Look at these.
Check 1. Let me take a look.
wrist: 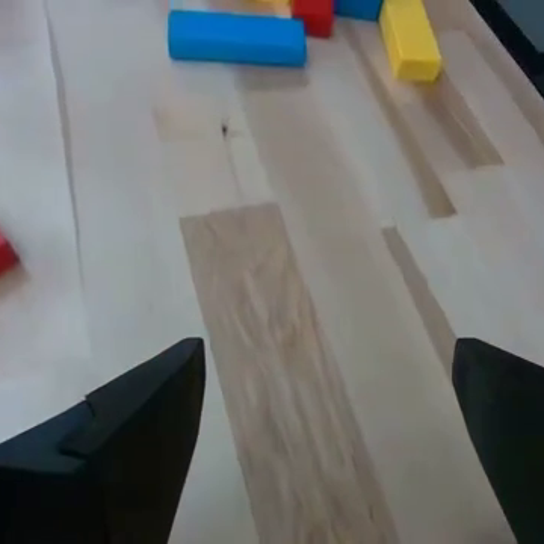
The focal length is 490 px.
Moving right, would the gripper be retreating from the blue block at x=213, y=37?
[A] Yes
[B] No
A
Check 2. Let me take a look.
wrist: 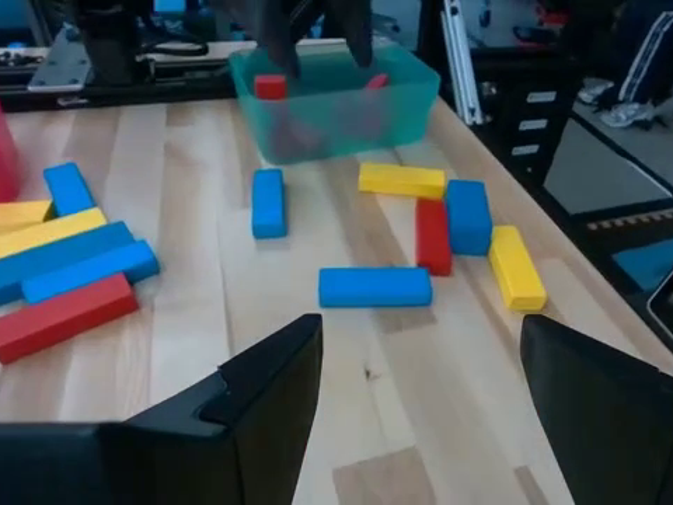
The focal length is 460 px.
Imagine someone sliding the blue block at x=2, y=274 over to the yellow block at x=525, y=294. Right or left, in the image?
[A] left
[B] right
B
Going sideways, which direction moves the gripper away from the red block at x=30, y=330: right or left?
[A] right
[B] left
A
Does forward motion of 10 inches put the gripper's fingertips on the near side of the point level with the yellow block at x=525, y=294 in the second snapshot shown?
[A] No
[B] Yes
A
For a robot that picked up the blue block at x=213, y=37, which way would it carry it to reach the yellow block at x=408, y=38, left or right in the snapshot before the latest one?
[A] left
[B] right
B
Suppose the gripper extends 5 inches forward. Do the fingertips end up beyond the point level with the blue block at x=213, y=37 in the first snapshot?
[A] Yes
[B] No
B
